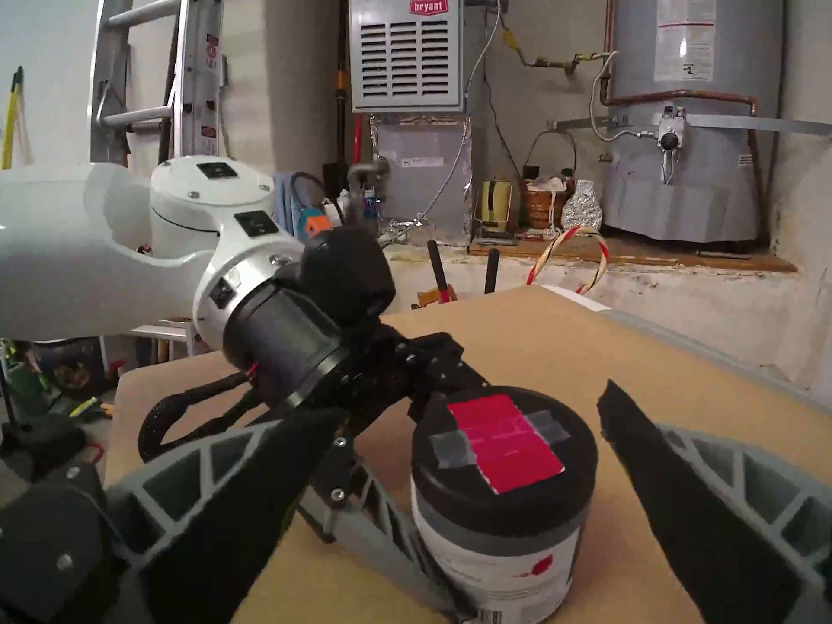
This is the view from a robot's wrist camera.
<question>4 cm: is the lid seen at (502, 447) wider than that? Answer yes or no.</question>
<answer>yes</answer>
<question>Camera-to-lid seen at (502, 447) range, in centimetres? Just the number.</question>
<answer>15.2</answer>
